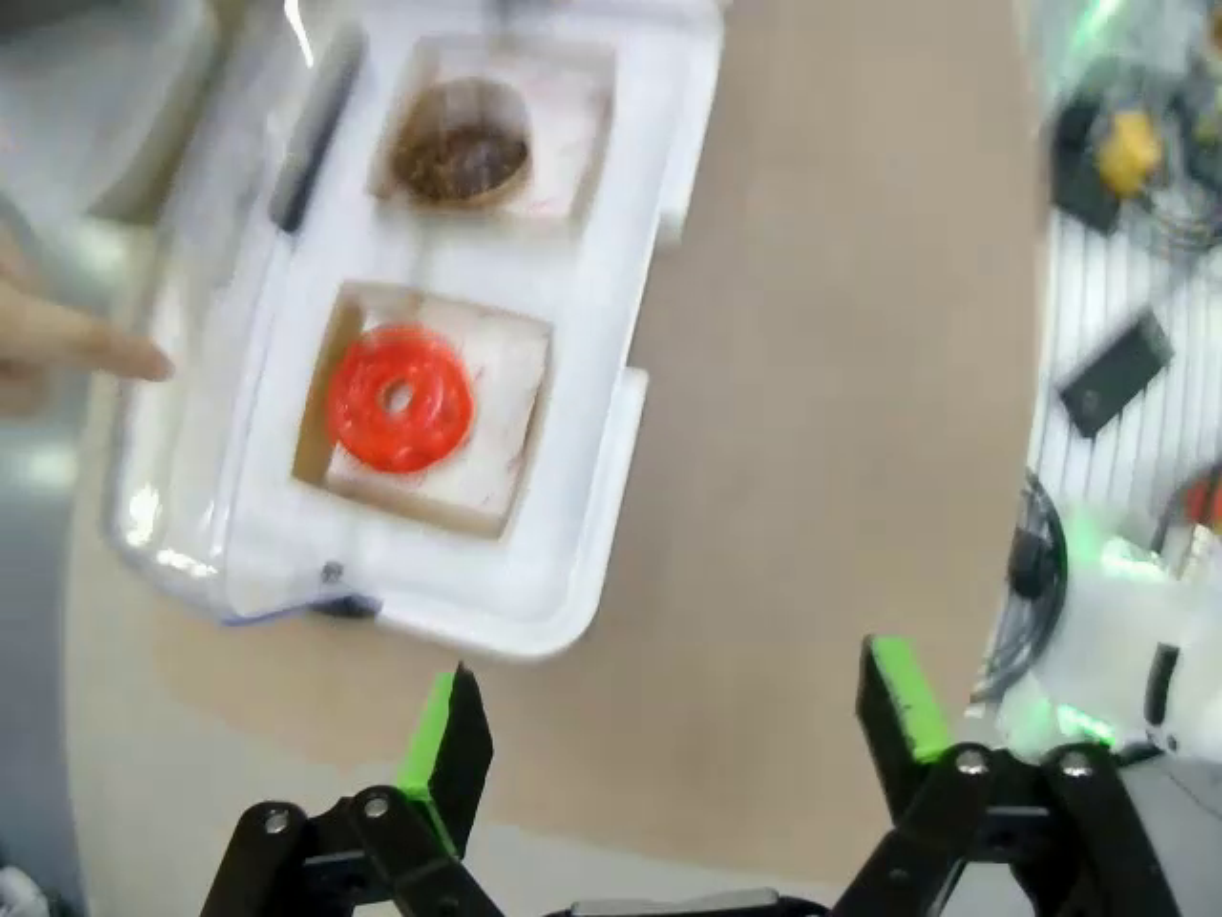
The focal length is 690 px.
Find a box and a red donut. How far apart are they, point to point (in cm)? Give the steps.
Box: at (468, 491), depth: about 41.4 cm
Red donut: at (396, 362), depth: about 39.2 cm
Difference in the image plane: about 8.7 cm
Depth difference = 41.4 - 39.2 = 2.2 cm
Total distance = sqrt(difference in the image plane^2 + depth difference^2) = sqrt(8.7^2 + 2.2^2) = 9.0 cm
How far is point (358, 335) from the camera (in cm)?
41.5
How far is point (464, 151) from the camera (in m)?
0.400
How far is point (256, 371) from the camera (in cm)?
43.0
